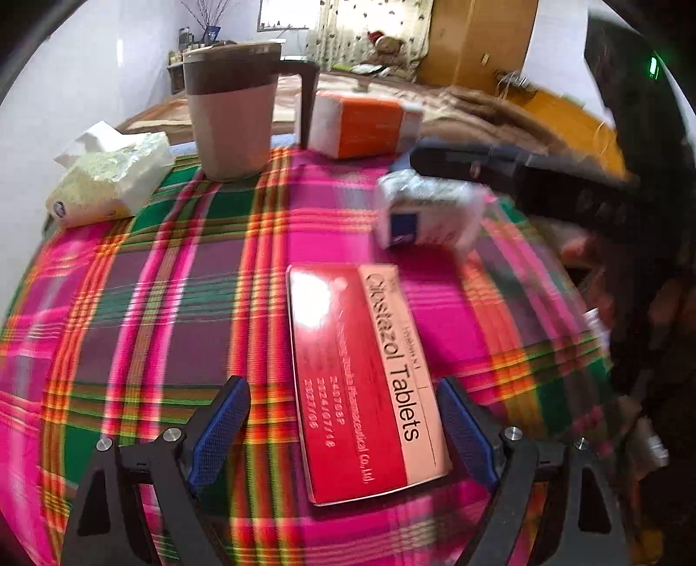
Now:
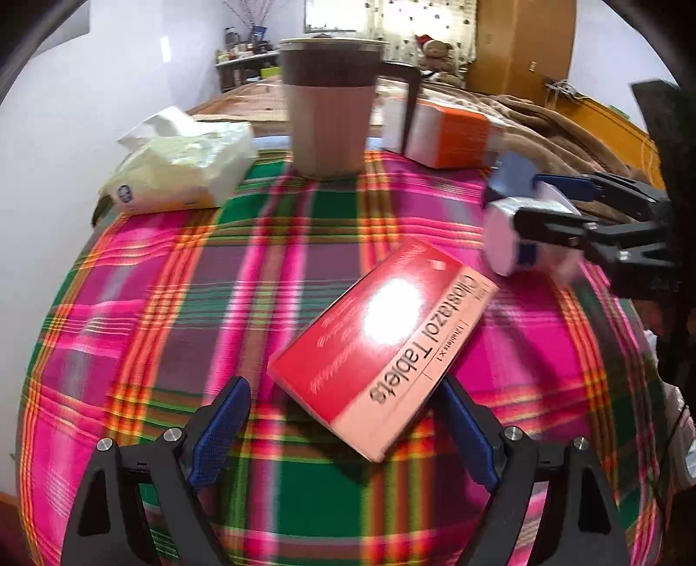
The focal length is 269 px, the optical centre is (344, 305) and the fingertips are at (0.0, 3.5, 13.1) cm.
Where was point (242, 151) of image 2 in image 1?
[157, 161]
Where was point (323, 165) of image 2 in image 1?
[225, 167]
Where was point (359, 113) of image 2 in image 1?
[260, 114]
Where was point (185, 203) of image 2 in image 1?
[106, 215]
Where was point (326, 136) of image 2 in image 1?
[225, 140]
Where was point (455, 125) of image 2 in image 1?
[359, 114]
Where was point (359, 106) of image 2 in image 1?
[258, 106]
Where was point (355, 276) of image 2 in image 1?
[235, 269]
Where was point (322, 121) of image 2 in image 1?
[221, 126]
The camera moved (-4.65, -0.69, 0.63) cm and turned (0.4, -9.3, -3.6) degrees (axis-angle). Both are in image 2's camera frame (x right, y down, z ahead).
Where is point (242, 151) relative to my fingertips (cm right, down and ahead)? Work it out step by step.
In image 1: (157, 161)
Lens distortion: too large to triangulate
Depth ≈ 20.7 cm
Right of the camera ≈ -9.6 cm
Down from the camera ≈ -14.4 cm
From the fingertips = (right, down, depth) - fingertips = (-9.6, -14.4, 20.7) - (0.0, 3.5, 13.1) = (-9.6, -17.9, 7.6) cm
Between the fingers? no
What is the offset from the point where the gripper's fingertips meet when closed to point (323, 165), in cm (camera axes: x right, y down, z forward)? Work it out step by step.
In image 1: (225, 167)
Lens distortion: too large to triangulate
Depth ≈ 21.1 cm
Right of the camera ≈ -1.8 cm
Down from the camera ≈ -12.3 cm
From the fingertips = (right, down, depth) - fingertips = (-1.8, -12.3, 21.1) - (0.0, 3.5, 13.1) = (-1.8, -15.8, 8.0) cm
Between the fingers? no
